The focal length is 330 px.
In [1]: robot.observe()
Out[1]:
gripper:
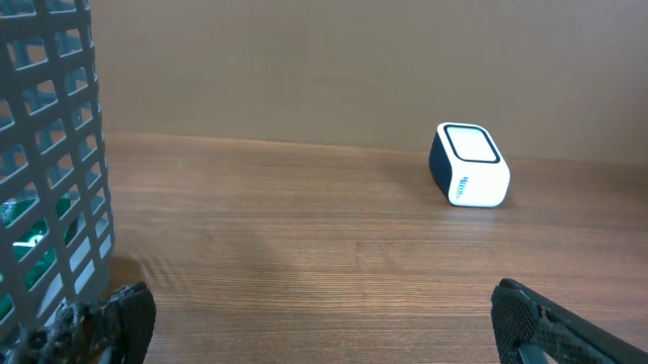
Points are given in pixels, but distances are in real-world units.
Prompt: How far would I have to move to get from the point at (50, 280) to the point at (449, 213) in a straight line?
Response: 43 centimetres

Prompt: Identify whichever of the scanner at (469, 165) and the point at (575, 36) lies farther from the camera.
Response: the point at (575, 36)

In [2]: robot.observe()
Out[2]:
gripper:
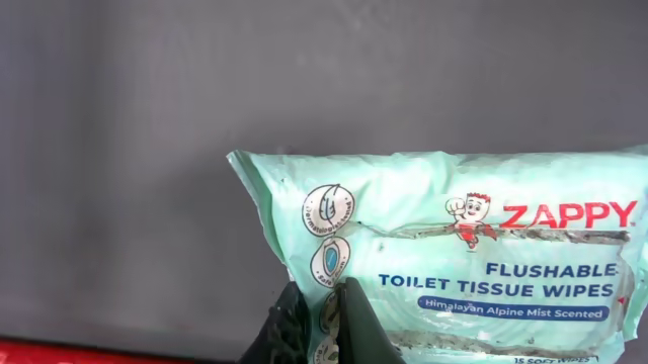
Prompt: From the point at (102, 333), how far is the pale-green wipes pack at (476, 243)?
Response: 16 centimetres

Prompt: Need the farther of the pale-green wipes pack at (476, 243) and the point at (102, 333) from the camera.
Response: the point at (102, 333)

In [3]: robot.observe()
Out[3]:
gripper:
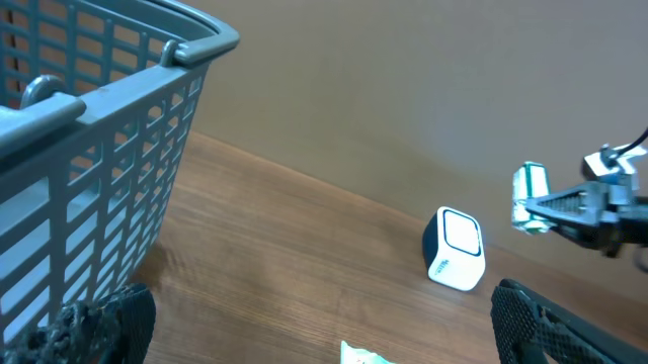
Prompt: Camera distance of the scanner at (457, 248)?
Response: 55 centimetres

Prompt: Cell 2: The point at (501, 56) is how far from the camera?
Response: 13 centimetres

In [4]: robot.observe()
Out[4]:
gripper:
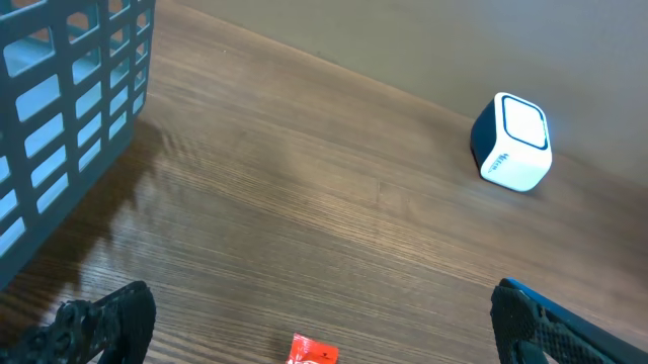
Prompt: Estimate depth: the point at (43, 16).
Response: 13 centimetres

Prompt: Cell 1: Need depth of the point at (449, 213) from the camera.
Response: 46 centimetres

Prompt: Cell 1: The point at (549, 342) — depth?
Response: 7 centimetres

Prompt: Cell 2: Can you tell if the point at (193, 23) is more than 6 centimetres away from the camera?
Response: yes

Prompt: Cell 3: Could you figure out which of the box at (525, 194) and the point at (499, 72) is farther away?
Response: the point at (499, 72)

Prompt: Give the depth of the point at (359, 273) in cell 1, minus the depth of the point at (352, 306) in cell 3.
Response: -10 centimetres

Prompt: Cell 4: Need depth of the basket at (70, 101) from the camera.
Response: 17 centimetres

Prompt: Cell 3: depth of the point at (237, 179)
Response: 60 centimetres

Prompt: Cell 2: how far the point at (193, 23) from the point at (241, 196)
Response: 7 centimetres

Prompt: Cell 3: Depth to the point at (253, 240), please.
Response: 49 centimetres

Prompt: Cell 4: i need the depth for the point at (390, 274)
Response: 29 centimetres

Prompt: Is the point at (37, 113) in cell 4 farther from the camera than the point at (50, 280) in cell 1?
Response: no

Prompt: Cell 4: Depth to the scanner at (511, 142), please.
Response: 44 centimetres

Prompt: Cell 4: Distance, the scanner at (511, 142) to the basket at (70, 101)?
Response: 47 centimetres

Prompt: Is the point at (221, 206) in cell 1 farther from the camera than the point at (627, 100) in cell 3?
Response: no

